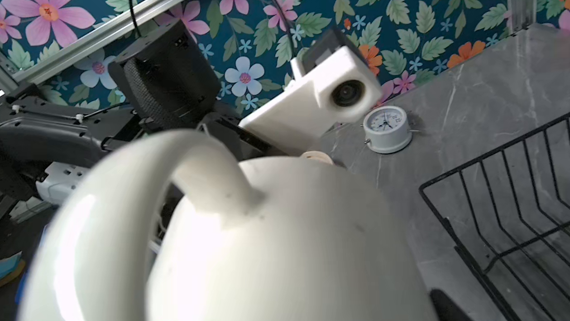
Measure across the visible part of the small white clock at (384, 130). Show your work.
Real size ≈ 7.7 cm
Edges: (365, 135), (408, 124)
Size in pixels = sqrt((408 - 365)^2 + (135 - 124)^2) = 44 px
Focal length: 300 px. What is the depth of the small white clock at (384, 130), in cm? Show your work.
Depth = focal length * real size / size in pixels = 300 * 7.7 / 44 = 52.5 cm
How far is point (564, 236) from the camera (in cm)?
36.0
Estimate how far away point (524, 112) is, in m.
0.517
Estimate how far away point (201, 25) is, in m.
0.622
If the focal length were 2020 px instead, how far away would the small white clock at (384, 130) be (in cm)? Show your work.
Depth = focal length * real size / size in pixels = 2020 * 7.7 / 44 = 353.5 cm
